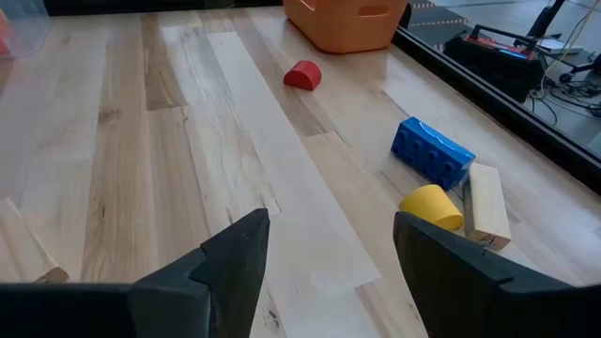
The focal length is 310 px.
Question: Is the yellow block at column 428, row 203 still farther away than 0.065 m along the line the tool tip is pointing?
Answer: yes

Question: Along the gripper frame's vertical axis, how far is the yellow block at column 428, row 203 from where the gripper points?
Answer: It's 1.7 in down in the gripper's frame.

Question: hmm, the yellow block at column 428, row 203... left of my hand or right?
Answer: Pretty sure it's right.

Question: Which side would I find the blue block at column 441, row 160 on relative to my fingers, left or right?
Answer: That's right.

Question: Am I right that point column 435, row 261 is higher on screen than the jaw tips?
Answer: No.

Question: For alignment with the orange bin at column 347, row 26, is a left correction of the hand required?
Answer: no

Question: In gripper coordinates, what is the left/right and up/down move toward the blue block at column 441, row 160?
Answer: It's 3.9 in right and 0.9 in down.

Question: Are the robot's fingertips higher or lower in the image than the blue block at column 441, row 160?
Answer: In the image, the robot's fingertips appear lower than the blue block at column 441, row 160.

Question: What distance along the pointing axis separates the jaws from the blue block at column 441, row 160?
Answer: 5.5 in forward.

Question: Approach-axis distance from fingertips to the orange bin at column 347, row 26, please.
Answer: Around 13.4 in forward.

